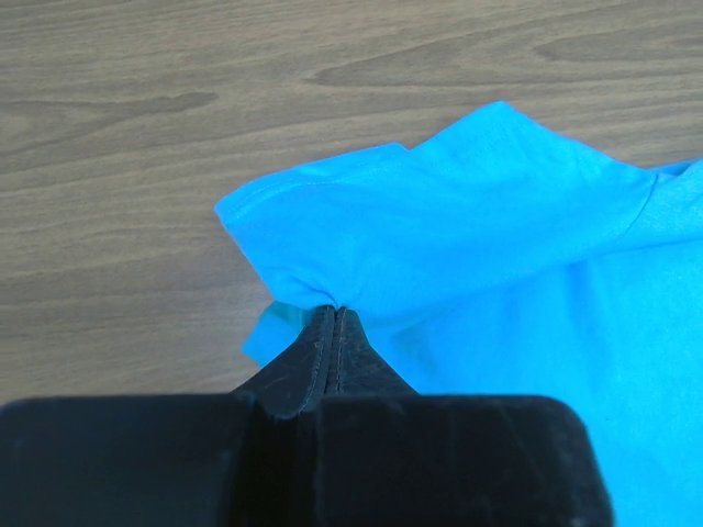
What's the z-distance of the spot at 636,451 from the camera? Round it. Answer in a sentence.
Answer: The distance between the lens and the spot at 636,451 is 20 cm.
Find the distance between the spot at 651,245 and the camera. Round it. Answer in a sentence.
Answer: The spot at 651,245 lies at roughly 21 cm from the camera.
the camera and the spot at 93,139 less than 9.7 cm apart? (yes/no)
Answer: no
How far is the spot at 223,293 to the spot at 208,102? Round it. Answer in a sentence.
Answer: The Euclidean distance from the spot at 223,293 to the spot at 208,102 measures 10 cm.
